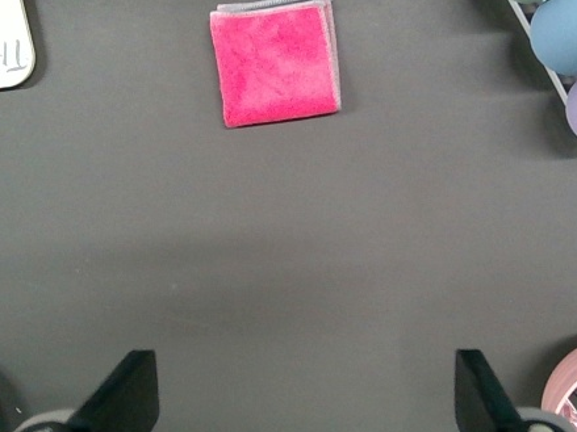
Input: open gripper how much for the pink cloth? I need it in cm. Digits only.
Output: 12.0
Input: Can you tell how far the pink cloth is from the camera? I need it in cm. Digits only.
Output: 51.2
